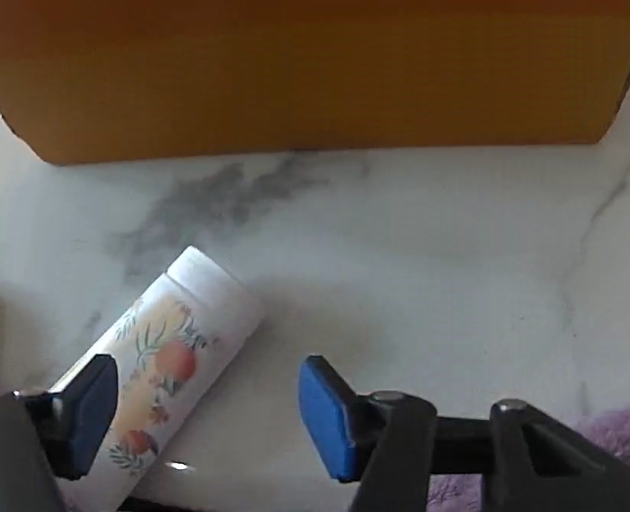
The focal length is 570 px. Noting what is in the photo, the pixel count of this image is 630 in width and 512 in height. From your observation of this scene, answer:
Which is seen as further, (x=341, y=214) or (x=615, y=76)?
(x=341, y=214)

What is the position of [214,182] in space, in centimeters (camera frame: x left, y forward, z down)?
(4.6, 26.3, -3.4)

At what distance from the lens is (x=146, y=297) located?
0.212 metres

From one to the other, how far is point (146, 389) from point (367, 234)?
11.0cm

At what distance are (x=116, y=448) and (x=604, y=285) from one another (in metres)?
0.202

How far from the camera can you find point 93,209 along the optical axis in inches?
10.44

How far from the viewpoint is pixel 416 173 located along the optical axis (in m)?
0.254

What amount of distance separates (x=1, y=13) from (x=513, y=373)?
0.799 feet

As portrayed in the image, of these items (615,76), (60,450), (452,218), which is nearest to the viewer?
(60,450)

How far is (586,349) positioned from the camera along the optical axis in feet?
0.683

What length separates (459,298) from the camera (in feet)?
0.738

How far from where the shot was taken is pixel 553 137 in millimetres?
246

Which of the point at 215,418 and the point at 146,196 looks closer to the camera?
the point at 215,418

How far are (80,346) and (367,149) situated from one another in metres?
0.156

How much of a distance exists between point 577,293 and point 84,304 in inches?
8.34

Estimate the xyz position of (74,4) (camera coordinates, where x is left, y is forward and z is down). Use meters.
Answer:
(0.087, 0.185, -0.094)

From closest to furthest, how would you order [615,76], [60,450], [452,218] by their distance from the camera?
[60,450] < [615,76] < [452,218]

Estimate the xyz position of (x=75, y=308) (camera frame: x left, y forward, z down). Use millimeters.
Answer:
(106, 240, 24)

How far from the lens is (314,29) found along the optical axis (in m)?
0.197

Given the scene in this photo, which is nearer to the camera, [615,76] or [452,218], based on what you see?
[615,76]

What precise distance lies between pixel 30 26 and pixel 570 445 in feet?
0.737

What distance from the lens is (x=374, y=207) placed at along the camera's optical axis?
0.816ft

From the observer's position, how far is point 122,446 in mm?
191
